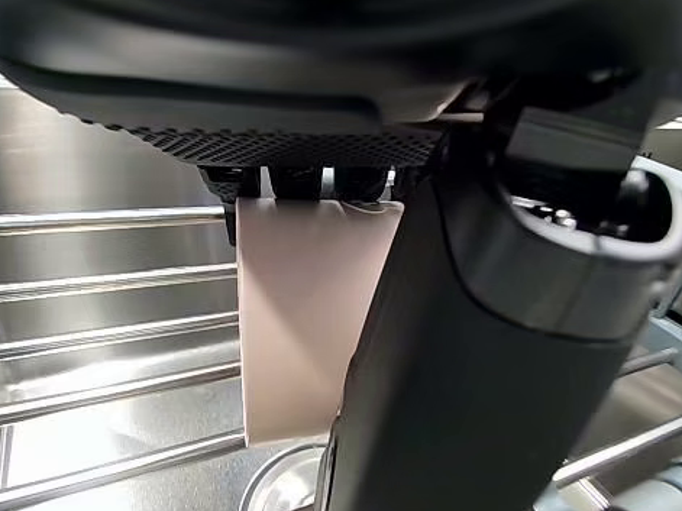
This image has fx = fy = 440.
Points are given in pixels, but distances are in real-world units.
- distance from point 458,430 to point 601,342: 1.1 inches
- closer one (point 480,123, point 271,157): point 480,123
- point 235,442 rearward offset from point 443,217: 3.0 inches
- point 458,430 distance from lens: 3.0 inches
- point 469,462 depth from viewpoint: 3.1 inches
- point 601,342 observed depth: 2.6 inches
